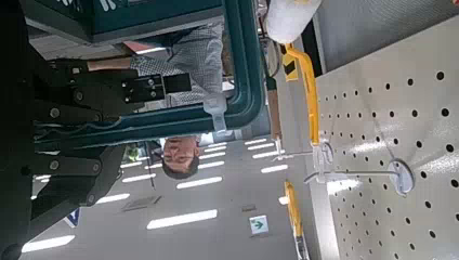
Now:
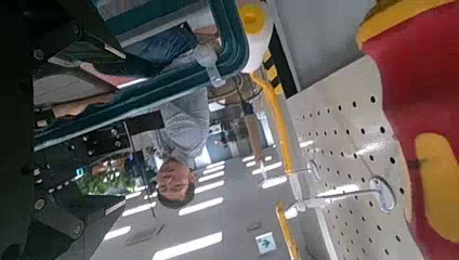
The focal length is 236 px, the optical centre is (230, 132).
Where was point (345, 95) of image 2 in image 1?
[378, 78]
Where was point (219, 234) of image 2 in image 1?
[214, 211]
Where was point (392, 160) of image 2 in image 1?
[418, 144]
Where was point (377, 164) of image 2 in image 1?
[400, 147]
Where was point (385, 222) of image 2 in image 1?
[398, 205]
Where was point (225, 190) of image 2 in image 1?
[225, 170]
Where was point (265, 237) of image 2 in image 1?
[259, 219]
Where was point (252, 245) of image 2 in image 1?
[245, 225]
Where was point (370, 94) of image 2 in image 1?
[408, 77]
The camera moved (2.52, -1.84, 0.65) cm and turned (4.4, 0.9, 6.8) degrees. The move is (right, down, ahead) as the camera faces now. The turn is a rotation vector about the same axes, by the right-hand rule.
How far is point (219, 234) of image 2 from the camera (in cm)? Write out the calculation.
In image 1: (214, 211)
Lens distortion: small
Without the rotation = (214, 211) rotated by (-4.4, -0.9, -6.8) degrees = (221, 233)
Parallax in x = 221 - 219 = 2 px, too small to triangulate
Depth by eye ≈ 374.7 cm
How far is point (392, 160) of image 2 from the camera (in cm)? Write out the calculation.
In image 1: (418, 144)
Lens distortion: small
Without the rotation = (418, 144) rotated by (-4.4, -0.9, -6.8) degrees = (414, 140)
Parallax in x = 414 - 392 = 22 px
Pixels from centre = 414 - 230 = 184 px
Depth = (focal length · move right - pixels from centre · move ahead) / parallax = (236 · 2.52 - 184 · 0.65) / 22 = (594.72 - 119.6) / 22 = 475.12 / 22 = 21.6 cm
